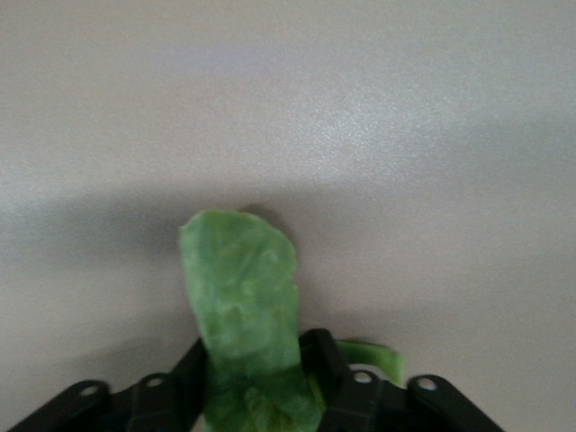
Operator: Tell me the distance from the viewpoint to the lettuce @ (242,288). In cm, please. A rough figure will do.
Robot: I'd estimate 12cm.
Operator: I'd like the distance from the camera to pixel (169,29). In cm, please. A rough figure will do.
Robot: Approximately 14cm.
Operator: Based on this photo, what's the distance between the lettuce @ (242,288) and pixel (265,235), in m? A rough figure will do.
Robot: I'd say 0.02m.
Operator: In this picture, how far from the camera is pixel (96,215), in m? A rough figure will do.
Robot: Approximately 0.14m.
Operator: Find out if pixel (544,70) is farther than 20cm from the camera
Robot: no
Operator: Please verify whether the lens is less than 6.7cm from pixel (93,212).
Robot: no
